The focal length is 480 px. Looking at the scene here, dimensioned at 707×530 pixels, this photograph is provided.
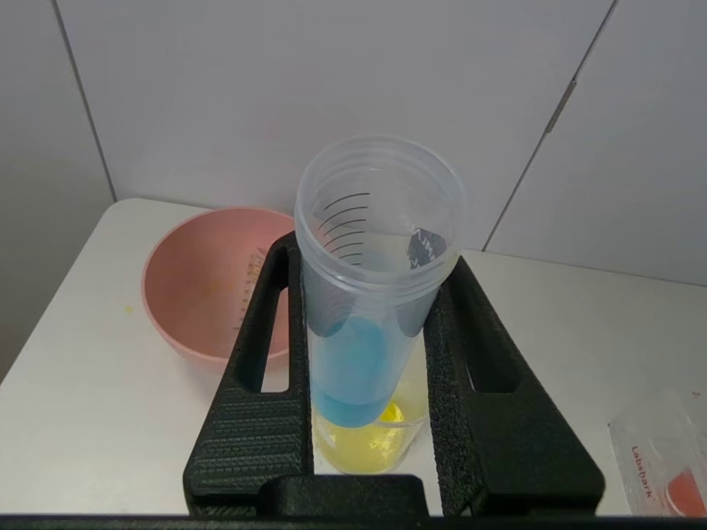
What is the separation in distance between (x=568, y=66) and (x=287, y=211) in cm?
28.2

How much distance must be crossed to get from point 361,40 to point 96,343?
0.332m

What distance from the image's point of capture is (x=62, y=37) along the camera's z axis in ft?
1.160

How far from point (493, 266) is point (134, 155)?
385mm

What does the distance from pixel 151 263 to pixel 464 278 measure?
30.8cm

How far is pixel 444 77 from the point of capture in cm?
37.3

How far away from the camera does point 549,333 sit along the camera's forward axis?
1.548 ft

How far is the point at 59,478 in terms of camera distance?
1.070 feet

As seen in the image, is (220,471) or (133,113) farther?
(133,113)

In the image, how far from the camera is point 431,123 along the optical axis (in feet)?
1.334

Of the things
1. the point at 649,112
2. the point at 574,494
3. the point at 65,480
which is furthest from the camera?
the point at 649,112

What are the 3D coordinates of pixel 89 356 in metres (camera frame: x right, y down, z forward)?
(-0.226, 0.078, 0.389)

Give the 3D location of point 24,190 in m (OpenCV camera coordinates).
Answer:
(-0.360, -0.082, 0.492)

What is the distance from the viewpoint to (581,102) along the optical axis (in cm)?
38.6

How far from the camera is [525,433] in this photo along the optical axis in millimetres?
72

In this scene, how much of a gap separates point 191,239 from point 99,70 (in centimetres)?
15.8

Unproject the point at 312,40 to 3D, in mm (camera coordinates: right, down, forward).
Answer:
(-31, -169, 353)

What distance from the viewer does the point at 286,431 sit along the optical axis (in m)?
0.072

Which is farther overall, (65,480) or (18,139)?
(18,139)

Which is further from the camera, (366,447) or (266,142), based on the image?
(266,142)

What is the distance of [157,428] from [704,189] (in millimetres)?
515

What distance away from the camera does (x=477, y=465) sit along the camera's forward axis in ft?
0.226

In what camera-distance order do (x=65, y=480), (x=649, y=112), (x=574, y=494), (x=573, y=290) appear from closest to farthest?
(x=574, y=494), (x=65, y=480), (x=649, y=112), (x=573, y=290)
